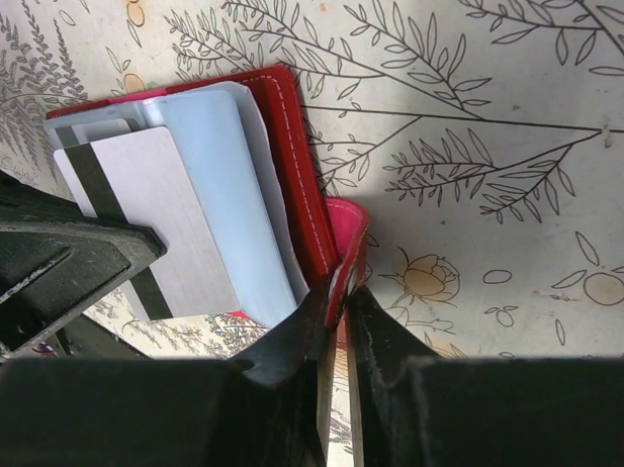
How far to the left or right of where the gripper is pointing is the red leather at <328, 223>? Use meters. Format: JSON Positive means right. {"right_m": -0.004}
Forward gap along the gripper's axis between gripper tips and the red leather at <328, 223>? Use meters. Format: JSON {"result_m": 0.010}
